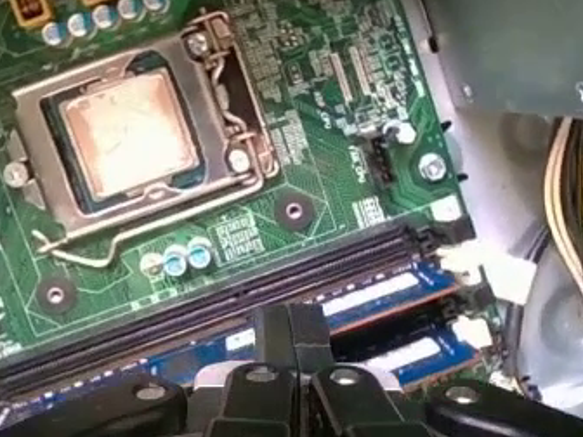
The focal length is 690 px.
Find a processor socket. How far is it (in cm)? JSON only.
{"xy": [146, 137], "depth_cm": 19.5}
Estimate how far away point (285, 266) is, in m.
0.203
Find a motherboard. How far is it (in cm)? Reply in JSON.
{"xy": [45, 77], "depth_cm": 19.5}
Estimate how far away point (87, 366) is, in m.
0.198
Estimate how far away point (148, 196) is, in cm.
19.7
